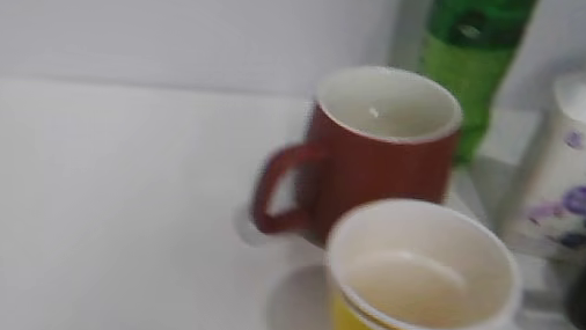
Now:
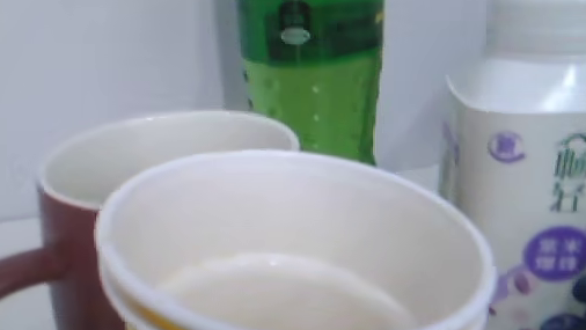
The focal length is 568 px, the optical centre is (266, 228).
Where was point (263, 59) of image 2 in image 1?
[443, 39]
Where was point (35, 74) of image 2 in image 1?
out of view
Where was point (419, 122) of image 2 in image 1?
[526, 80]
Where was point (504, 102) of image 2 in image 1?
[582, 115]
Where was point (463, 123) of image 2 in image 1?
[557, 119]
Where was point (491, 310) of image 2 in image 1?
[537, 222]
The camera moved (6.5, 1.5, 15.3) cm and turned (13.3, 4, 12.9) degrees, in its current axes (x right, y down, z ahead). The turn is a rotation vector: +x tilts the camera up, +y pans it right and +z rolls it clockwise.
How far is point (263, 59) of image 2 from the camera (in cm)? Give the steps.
Same point in image 1: (443, 39)
Lens distortion: small
Corrected for the turn = (443, 39) rotated by (-13.3, -4, -12.9) degrees = (363, 151)
Parallax in x = 363 - 263 = 100 px
Pixels from centre = 363 - 266 = 97 px
Depth = (focal length × move right - pixels from centre × move ahead) / parallax = (568 × 6.5 - 97 × 15.3) / 100 = (3692 - 1484.1) / 100 = 2207.9 / 100 = 22.1 cm
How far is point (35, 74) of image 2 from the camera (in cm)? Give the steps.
Same point in image 1: out of view, so can't triangulate
Depth by eye ≈ 29.9 cm
